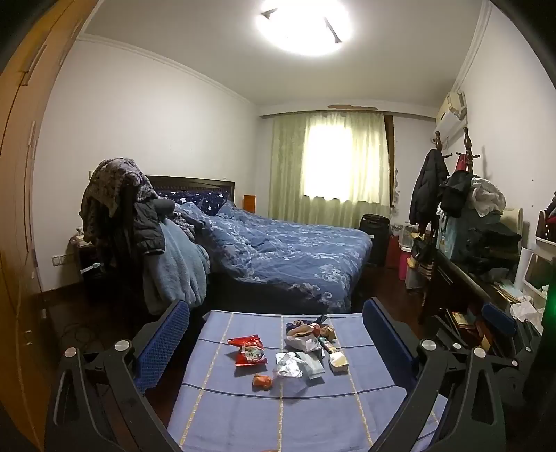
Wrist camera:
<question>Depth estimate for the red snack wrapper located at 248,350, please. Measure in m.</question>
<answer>It's 0.44 meters away.</answer>
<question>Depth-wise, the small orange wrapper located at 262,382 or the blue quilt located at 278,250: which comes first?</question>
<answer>The nearer one is the small orange wrapper.</answer>
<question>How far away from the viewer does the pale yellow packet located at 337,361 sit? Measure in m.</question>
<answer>I'd estimate 0.42 meters.</answer>
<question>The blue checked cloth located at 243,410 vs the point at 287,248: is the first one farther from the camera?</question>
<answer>no</answer>
